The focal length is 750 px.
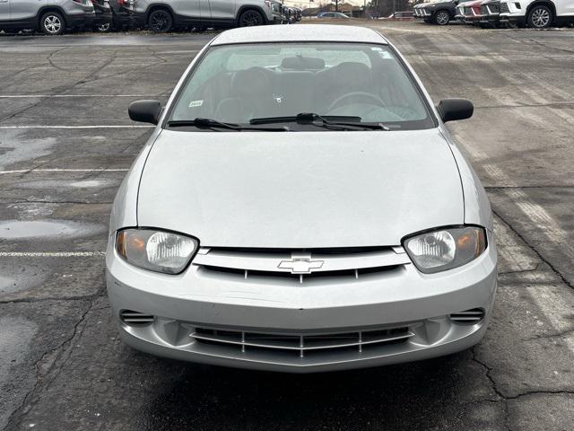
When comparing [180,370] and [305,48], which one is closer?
[180,370]

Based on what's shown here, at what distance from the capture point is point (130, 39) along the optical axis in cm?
2198

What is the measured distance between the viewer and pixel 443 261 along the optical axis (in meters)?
3.23

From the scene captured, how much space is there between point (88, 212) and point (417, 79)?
321 centimetres

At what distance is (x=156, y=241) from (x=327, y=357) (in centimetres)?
90

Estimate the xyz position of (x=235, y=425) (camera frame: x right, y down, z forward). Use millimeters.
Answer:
(-222, 901, 3244)

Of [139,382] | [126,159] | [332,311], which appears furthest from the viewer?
[126,159]

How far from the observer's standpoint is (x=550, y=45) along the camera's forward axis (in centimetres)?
1809

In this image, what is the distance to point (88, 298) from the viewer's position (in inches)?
182

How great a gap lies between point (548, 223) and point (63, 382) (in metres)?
4.05

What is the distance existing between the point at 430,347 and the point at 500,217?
327cm

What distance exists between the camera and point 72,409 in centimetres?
337

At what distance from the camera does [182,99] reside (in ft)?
15.5

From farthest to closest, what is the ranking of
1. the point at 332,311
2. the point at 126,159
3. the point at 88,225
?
the point at 126,159 > the point at 88,225 > the point at 332,311

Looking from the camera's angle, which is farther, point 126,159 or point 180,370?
point 126,159

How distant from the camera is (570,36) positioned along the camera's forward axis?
19.8 meters

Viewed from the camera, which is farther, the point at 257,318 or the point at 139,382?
the point at 139,382

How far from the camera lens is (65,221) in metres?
6.33

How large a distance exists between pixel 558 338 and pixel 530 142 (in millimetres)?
5455

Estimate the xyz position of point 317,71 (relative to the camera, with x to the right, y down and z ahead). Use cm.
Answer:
(20, -93, 487)

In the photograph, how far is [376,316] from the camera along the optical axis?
3.01 meters

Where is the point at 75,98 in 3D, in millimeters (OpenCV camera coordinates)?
(-3600, -1995, 12852)

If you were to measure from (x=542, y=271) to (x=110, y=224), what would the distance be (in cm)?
289
